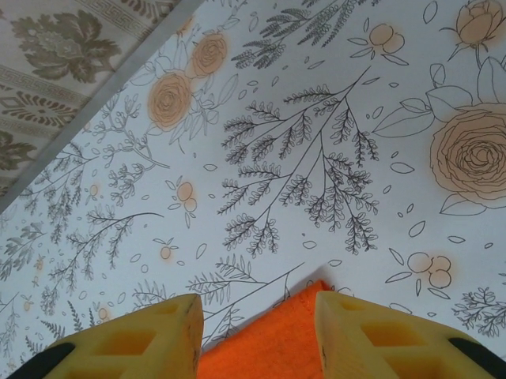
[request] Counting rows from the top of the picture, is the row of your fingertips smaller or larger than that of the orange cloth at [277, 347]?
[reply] The row number is smaller for the fingertips.
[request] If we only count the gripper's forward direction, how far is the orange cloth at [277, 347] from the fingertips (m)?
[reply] Something like 0.038 meters.
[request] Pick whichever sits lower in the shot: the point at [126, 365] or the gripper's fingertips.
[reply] In the shot, the point at [126, 365] appears lower than the gripper's fingertips.
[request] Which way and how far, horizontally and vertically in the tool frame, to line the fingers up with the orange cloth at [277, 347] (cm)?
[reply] To center the orange cloth at [277, 347] on the tool axis, the gripper moves 1.0 centimeters right and 6.7 centimeters down.
